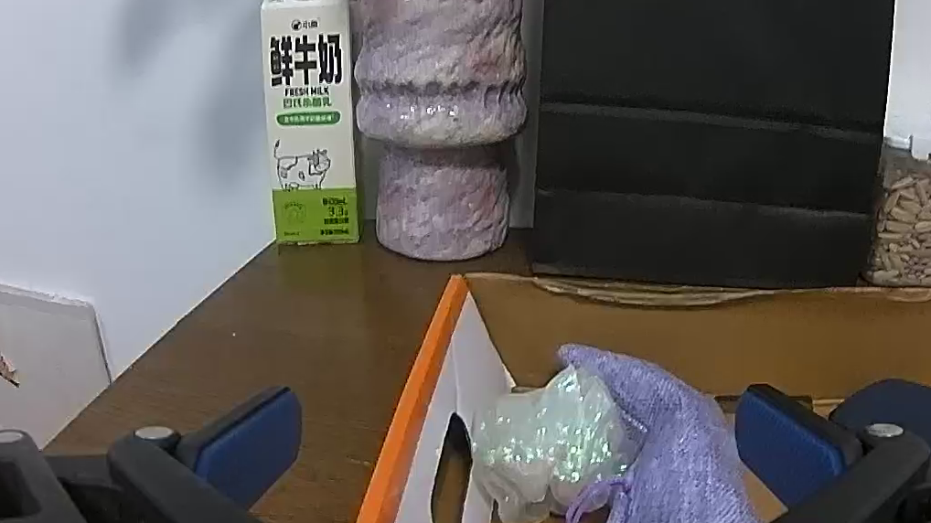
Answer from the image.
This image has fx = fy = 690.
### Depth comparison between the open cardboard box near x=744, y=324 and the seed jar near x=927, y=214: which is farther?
seed jar

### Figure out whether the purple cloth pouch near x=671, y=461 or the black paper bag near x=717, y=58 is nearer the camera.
purple cloth pouch

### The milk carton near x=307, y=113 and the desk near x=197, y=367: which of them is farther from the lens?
milk carton

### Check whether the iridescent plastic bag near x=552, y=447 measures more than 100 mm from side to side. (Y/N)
N

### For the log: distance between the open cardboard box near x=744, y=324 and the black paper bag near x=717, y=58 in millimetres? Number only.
210

